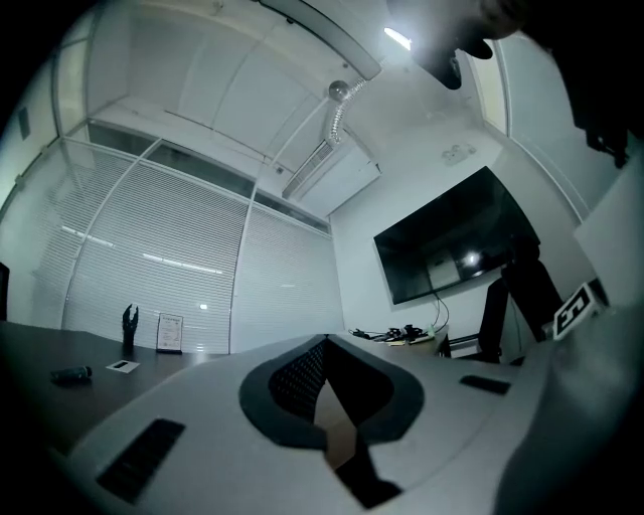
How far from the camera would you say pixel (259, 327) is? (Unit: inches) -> About 45 in.
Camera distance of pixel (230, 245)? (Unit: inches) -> About 49 in.
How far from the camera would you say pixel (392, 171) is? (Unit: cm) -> About 178 cm.
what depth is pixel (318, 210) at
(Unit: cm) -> About 230 cm.
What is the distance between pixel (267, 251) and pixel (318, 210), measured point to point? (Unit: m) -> About 1.16 m.
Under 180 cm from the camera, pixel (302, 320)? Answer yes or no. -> Yes.
